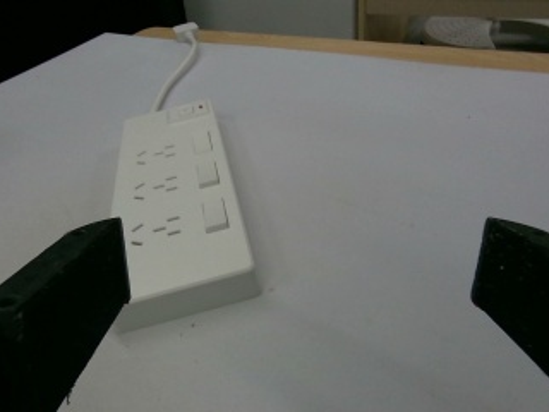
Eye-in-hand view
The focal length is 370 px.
Query: Estimate the distance between the camera and the power strip at (182,206).
Result: 24.2cm
Query: Does the spot at pixel (285,148) appear closer to the camera than the spot at pixel (536,339) in this picture?
Result: No
Query: Next: the spot at pixel (66,81) or the spot at pixel (265,117), which is closer to the camera?
Result: The spot at pixel (265,117)
Query: Taking depth into account, what's the distance between the power strip at (182,206) and the spot at pixel (314,342)?
Result: 11.9cm
